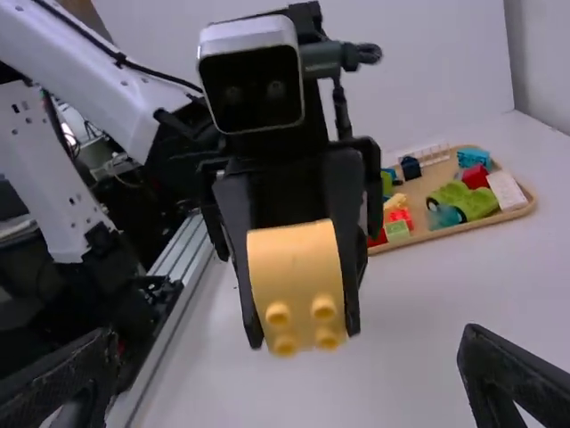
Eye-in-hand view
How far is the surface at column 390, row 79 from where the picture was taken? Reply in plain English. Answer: The camera sees the surface at column 390, row 79 at a depth of 76 centimetres.
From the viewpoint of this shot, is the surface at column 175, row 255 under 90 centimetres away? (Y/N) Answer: Y
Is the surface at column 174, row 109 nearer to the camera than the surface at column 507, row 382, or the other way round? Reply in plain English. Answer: Between the surface at column 507, row 382 and the surface at column 174, row 109, the one closer to the camera is the surface at column 507, row 382.
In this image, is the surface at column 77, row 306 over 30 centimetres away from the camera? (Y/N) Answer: Y
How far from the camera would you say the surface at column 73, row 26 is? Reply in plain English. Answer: The estimated depth of the surface at column 73, row 26 from the camera is 28 centimetres.
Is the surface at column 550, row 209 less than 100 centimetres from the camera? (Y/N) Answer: Y
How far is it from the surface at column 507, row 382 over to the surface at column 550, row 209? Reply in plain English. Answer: A straight line from the surface at column 507, row 382 to the surface at column 550, row 209 would be 49 centimetres long.
